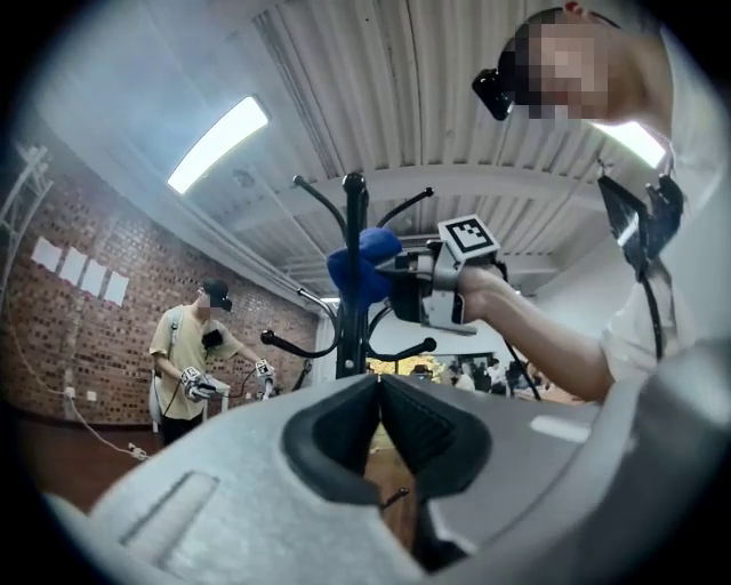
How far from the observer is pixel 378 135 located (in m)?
1.105

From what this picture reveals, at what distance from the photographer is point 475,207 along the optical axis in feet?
5.519

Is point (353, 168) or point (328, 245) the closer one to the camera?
point (353, 168)

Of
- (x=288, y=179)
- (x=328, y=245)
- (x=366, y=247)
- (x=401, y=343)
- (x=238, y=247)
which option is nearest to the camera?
(x=366, y=247)

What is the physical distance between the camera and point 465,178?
4.087 ft

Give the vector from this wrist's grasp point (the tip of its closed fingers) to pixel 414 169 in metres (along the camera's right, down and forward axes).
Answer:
(0.373, -1.135, 1.227)

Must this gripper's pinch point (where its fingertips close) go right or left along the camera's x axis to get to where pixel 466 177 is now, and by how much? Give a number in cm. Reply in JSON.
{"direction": "right", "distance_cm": 82.9}

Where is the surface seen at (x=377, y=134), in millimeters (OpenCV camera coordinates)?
(48, -1246, 1095)

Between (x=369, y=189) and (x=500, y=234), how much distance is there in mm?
1992

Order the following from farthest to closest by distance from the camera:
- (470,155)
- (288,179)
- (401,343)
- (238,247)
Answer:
1. (401,343)
2. (238,247)
3. (288,179)
4. (470,155)

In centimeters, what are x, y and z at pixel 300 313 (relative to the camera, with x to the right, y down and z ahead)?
(-166.9, 56.3, 387.7)

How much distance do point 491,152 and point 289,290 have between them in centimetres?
386.3

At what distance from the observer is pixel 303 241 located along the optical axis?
2438 millimetres

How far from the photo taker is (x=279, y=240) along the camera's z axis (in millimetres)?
2407

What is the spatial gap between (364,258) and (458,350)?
4343 millimetres

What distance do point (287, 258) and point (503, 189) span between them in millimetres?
3191

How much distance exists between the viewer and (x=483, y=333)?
370.3cm

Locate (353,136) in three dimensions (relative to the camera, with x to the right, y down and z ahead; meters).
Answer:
(-0.146, -1.246, 1.117)

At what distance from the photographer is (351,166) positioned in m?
1.380

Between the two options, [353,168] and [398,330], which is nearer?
[353,168]

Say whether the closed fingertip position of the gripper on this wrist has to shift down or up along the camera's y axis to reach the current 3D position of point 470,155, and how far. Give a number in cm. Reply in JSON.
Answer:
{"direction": "up", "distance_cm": 124.3}

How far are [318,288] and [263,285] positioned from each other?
124.8cm

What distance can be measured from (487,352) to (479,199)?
355.0 cm

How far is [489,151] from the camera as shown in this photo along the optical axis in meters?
1.088

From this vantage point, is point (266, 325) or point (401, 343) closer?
point (266, 325)

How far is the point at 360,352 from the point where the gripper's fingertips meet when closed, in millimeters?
136

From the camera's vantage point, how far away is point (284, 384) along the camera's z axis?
3.062 meters
